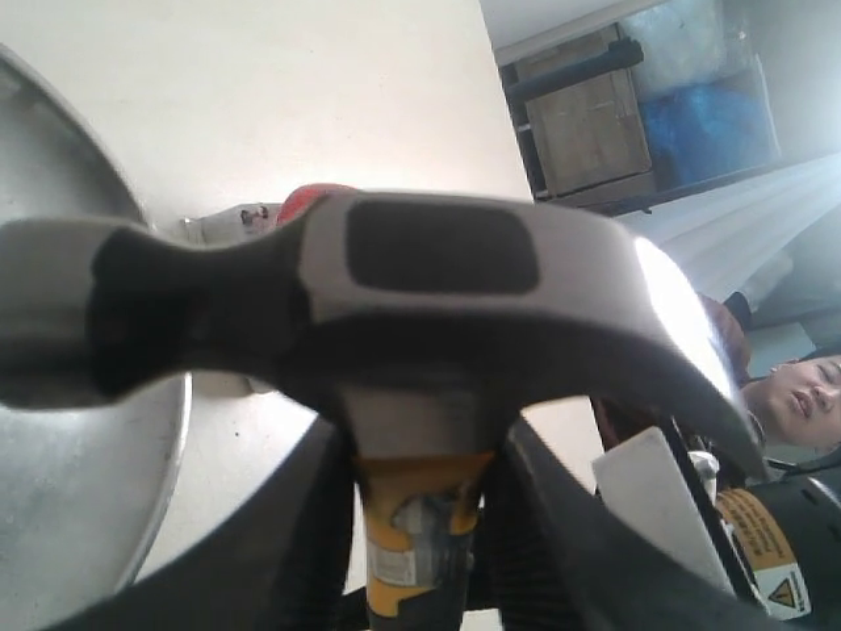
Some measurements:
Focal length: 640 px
[request] For moving the sticker at (411, 563) to the hammer at (432, 301), state the direction in the image: up or down.
[A] down
[B] up
[reply] B
[request] Tell me whether the sticker at (411, 563) has to head closer to the camera or farther from the camera to reach the hammer at (432, 301).
[A] closer
[B] farther
[reply] A
